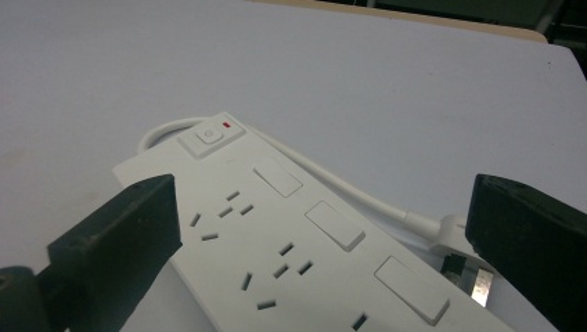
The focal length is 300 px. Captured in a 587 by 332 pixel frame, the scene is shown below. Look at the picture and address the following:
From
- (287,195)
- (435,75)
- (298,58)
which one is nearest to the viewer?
(287,195)

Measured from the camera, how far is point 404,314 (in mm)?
125

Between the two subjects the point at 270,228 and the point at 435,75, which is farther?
the point at 435,75

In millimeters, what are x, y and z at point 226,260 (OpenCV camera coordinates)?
(-32, 45, 143)

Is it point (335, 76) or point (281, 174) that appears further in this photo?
point (335, 76)

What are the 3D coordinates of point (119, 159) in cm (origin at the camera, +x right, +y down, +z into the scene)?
(-12.9, -0.4, 22.3)

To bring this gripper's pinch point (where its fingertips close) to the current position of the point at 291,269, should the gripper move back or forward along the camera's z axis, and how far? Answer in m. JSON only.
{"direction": "forward", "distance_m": 0.027}

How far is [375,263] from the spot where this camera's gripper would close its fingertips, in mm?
56

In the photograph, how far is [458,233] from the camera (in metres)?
0.145

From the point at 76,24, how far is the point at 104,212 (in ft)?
1.515

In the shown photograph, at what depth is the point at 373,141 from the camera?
0.233 m

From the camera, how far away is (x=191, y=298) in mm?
153

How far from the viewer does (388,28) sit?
381 mm

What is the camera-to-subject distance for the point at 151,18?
1.354 feet

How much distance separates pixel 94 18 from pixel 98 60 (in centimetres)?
13.5

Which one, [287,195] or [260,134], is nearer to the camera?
[287,195]

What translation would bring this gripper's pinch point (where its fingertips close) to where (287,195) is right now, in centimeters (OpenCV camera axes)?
(-1.2, 1.0, 5.5)

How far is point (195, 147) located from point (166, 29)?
27.1 cm

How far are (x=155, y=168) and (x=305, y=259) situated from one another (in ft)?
0.354

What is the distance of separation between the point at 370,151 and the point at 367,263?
0.105 m

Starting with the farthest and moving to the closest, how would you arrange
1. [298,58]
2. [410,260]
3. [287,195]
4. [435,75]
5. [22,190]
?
[298,58] > [435,75] > [22,190] > [287,195] > [410,260]

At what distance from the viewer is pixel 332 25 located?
0.388m

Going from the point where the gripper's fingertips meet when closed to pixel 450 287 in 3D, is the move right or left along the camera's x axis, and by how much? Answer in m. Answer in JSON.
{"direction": "right", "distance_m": 0.060}

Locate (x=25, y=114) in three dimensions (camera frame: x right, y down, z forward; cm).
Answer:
(-23.6, -4.5, 26.3)

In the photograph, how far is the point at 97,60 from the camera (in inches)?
13.06

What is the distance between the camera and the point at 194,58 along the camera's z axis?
32.9cm

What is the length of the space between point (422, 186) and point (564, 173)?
0.334ft
